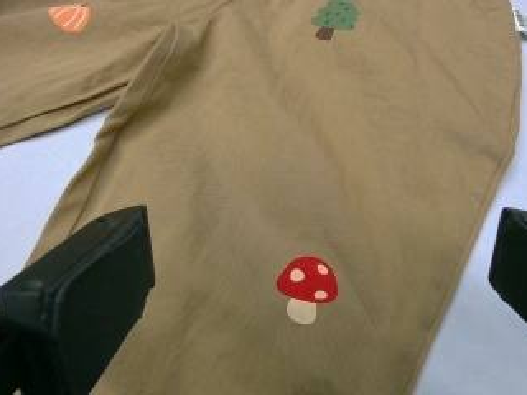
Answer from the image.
<question>please estimate depth for the small white label</question>
<answer>0.23 meters</answer>
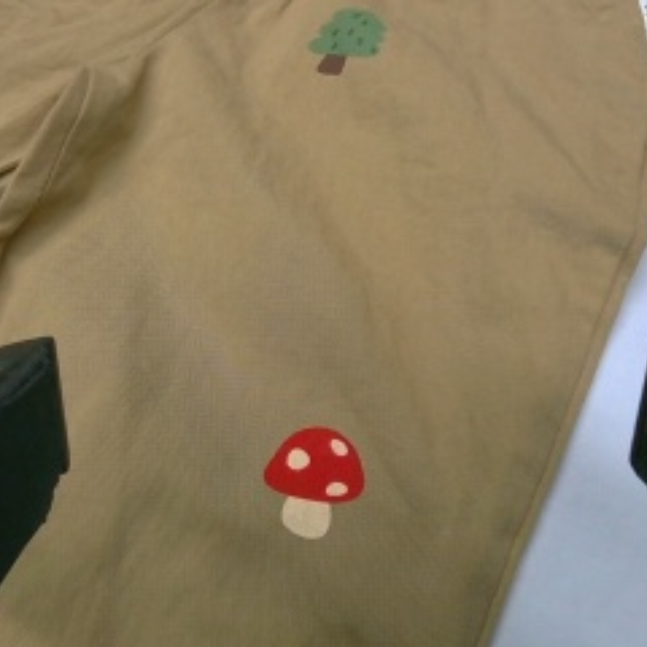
<question>please estimate depth for the green tree</question>
<answer>0.23 meters</answer>
